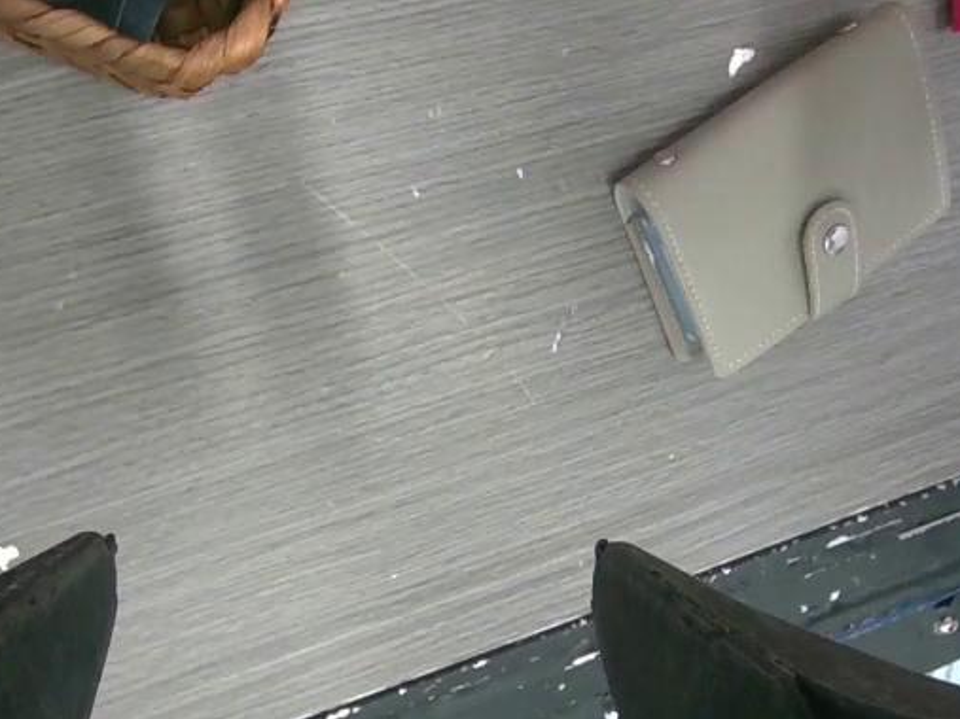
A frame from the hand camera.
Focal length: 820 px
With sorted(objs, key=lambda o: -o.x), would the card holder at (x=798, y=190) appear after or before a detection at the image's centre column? before
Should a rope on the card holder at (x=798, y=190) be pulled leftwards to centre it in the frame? yes
